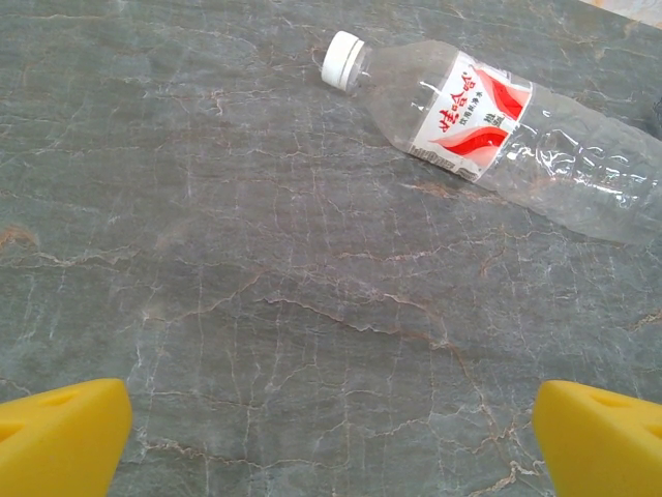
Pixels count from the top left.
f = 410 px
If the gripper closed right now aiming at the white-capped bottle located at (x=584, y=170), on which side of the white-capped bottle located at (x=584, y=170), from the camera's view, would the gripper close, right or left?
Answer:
left
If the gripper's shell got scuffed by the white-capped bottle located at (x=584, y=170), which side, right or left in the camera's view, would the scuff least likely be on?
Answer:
left
